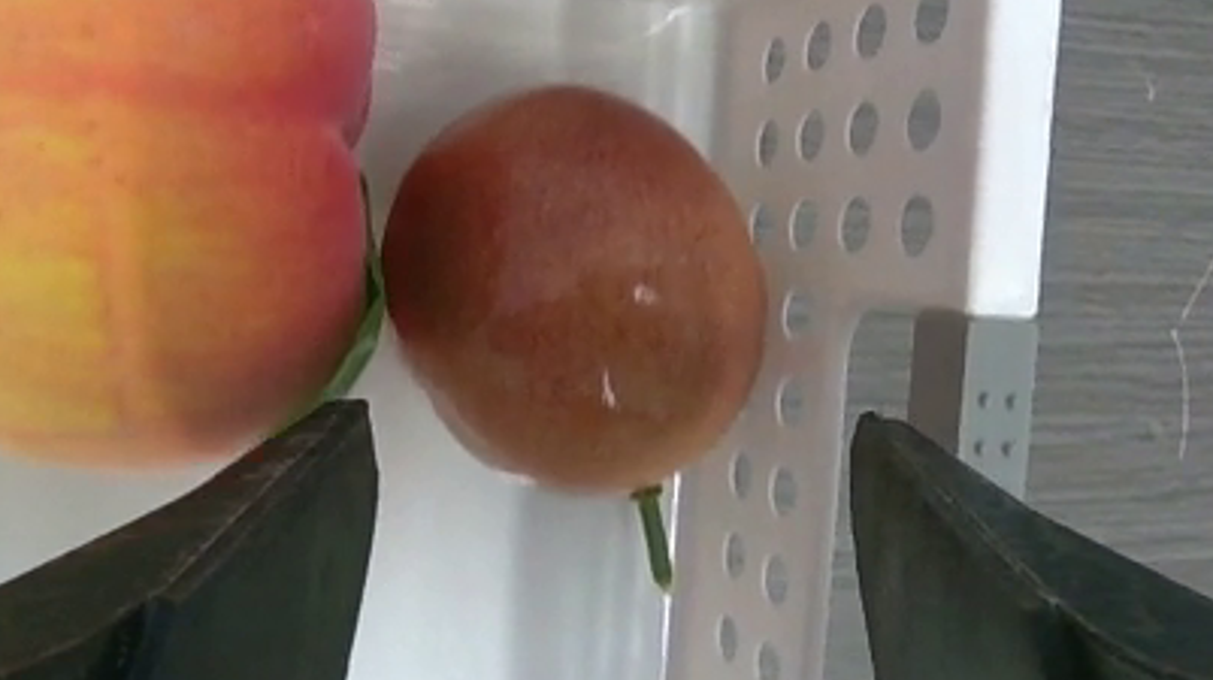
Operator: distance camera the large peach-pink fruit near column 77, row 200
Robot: The camera is 12.3 cm from the large peach-pink fruit near column 77, row 200.
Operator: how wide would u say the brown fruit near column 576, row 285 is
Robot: Maybe 5.2 cm.
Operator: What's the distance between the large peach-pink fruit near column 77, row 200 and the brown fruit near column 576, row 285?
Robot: It's about 6.5 cm.
